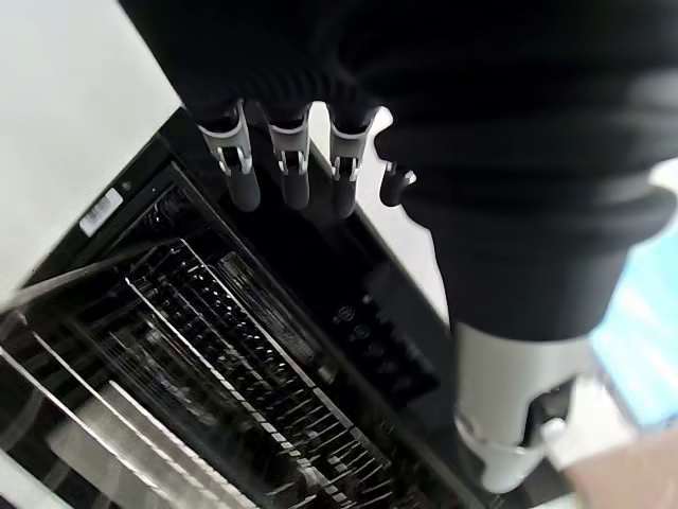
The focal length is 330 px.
<question>Given 40 millimeters, is the spot at <194, 84> nearer the camera than that?
A. No
B. Yes</question>
<answer>A.</answer>
<question>Which would the camera see as farther away: the spot at <391, 107> or the spot at <180, 461>?
A. the spot at <391, 107>
B. the spot at <180, 461></question>
<answer>B.</answer>
<question>Which has the larger distance to the camera, the spot at <632, 16> or the spot at <313, 477>?
A. the spot at <313, 477>
B. the spot at <632, 16></question>
<answer>A.</answer>
<question>Measure the spot at <391, 107> to the spot at <238, 349>, straight line.
A. 389 millimeters
B. 657 millimeters
C. 137 millimeters
D. 231 millimeters</question>
<answer>A.</answer>
<question>camera to the spot at <238, 349> distance pls
A. 402 millimeters
B. 184 millimeters</question>
<answer>A.</answer>
<question>what is distance of the spot at <465, 349> to the camera
A. 24 millimeters
B. 41 millimeters
C. 69 millimeters
D. 116 millimeters</question>
<answer>C.</answer>
